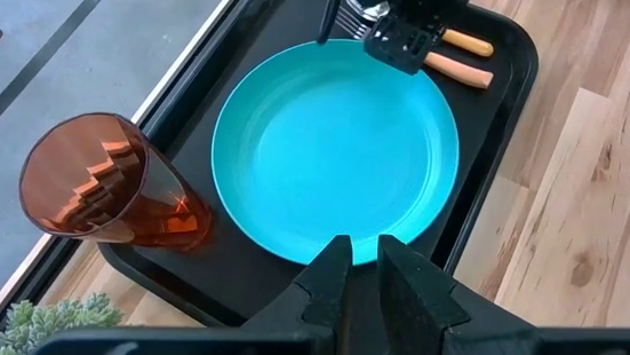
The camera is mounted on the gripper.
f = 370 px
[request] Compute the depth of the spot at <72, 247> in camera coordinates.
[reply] 39.9 centimeters.
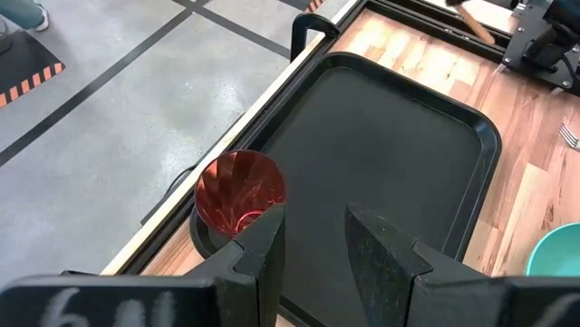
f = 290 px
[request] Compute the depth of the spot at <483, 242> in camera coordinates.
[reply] 43.0 centimeters.
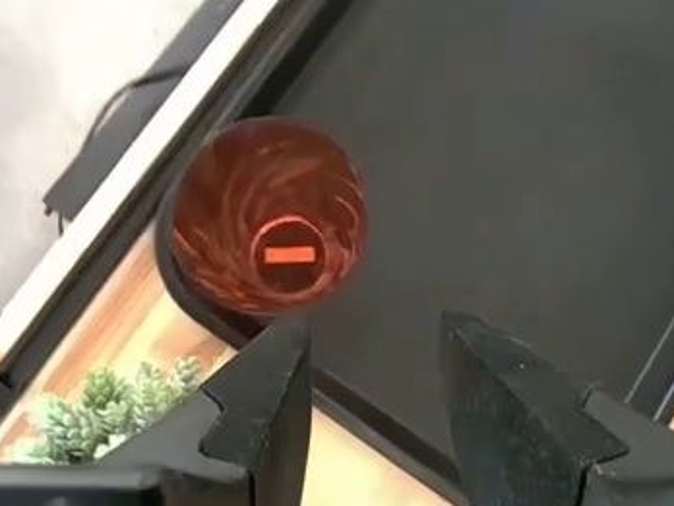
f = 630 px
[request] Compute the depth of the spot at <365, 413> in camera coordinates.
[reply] 41.0 centimeters.
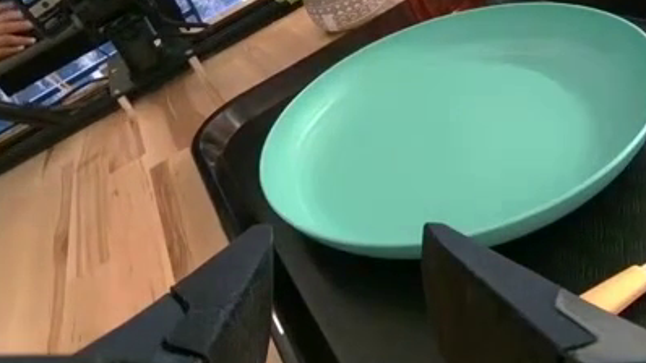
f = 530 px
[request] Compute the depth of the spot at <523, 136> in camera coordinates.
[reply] 33.7 centimeters.
